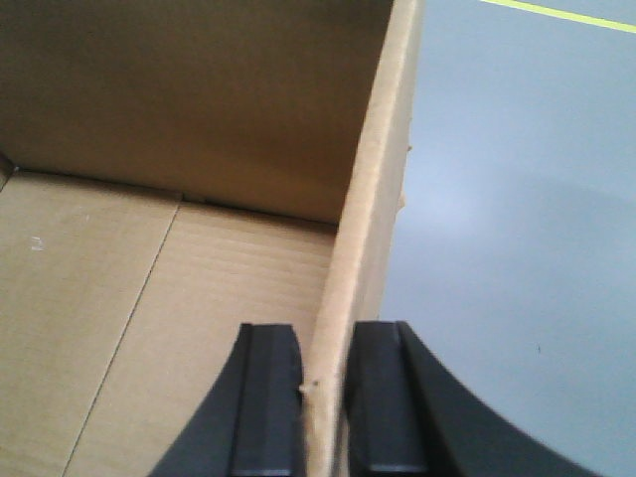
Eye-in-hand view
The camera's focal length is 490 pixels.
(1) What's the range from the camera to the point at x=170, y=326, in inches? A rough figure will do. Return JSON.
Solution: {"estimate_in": 12}
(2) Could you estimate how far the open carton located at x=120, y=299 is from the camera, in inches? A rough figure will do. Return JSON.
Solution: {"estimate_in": 13}
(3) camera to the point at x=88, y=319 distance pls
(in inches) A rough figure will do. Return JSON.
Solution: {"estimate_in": 13}
